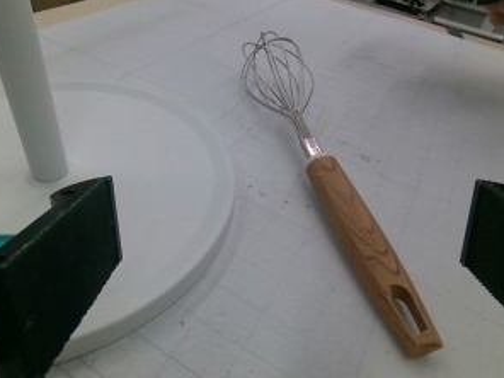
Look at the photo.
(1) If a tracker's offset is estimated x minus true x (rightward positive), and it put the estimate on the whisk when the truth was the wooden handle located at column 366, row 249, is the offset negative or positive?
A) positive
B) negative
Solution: B) negative
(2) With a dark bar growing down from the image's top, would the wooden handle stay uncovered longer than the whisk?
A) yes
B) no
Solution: A) yes
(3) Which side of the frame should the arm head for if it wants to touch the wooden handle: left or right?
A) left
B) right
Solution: B) right
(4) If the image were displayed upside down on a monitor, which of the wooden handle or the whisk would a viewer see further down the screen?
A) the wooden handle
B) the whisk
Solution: B) the whisk
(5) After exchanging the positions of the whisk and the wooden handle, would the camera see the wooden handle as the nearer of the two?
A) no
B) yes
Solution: A) no
